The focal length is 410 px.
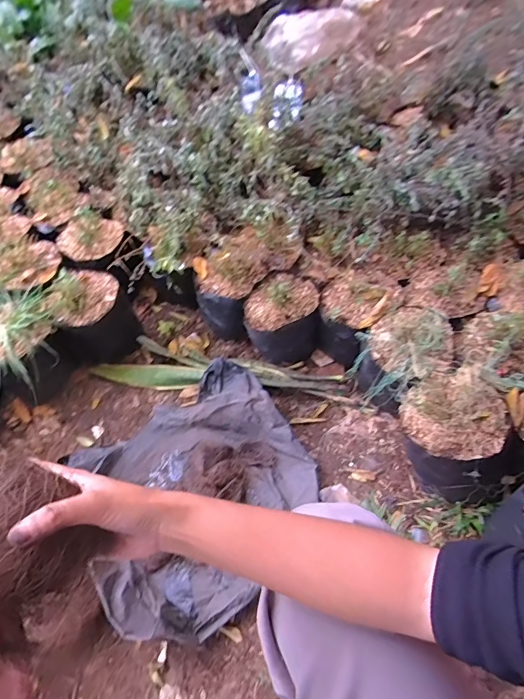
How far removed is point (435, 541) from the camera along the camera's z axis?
2.192 ft

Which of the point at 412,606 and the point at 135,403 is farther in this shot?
the point at 135,403

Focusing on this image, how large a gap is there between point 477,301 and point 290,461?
468 millimetres

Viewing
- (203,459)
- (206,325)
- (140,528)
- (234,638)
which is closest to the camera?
(140,528)

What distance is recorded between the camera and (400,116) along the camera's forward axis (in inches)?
42.16

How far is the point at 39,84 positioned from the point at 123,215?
489mm

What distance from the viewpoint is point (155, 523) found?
1.020ft

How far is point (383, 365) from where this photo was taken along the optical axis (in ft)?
2.338

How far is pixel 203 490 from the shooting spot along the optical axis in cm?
78.1

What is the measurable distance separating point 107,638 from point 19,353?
0.529m

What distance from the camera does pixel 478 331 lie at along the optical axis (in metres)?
0.704

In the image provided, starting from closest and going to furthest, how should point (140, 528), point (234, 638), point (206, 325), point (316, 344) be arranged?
1. point (140, 528)
2. point (234, 638)
3. point (316, 344)
4. point (206, 325)

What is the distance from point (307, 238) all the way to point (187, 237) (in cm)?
25.7

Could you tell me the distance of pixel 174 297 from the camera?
1019mm

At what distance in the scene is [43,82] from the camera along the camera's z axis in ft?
3.504

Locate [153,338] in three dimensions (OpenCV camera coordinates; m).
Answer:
(-0.260, -0.027, 0.978)

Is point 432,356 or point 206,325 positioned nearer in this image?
point 432,356

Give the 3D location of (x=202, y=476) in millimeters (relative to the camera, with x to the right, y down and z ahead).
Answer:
(-113, 240, 771)

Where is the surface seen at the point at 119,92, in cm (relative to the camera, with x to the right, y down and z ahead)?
(-37.0, -66.9, 105.9)

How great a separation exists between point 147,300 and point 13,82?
0.704 meters

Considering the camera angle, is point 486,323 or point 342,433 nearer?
point 486,323

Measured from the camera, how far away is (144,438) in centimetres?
86.2

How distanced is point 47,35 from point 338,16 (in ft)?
3.273
